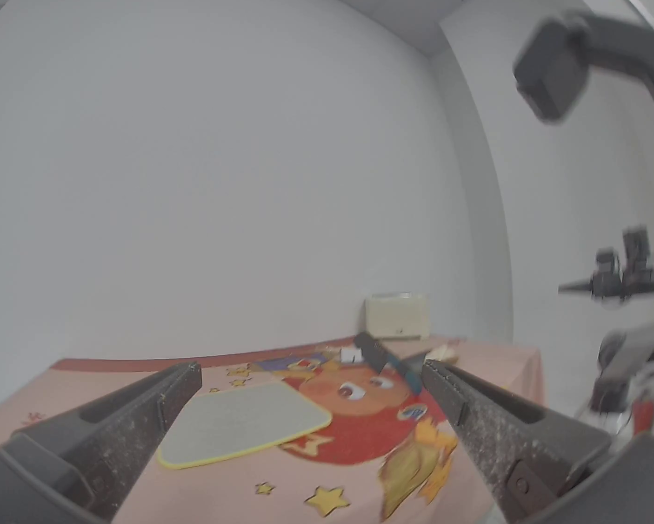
Operator: Camera distance of the spot at pixel (413, 44) (mm)? Digits only.
Robot: 1510
Operator: Camera-wise, the spot at pixel (476, 234) or the spot at pixel (244, 98), which is closer?
Robot: spot at pixel (244, 98)
Operator: How far is the spot at pixel (110, 257) from where the picture was taken (mm)? Digits only.
Robot: 519
Operator: Give me the depth of the spot at pixel (404, 373). (Unit: mm) Digits only.
Robot: 450
Operator: how far away is the spot at pixel (490, 81) from the camera in this shot
(Unit: mm) Digits only.
Robot: 1101
Operator: How far is the spot at pixel (433, 315) from me, looking through this camera (mm)? Digits only.
Robot: 1223
Operator: How much is the distance from the spot at pixel (490, 81) to the spot at pixel (476, 234) (mm)? Digits only.
Robot: 980
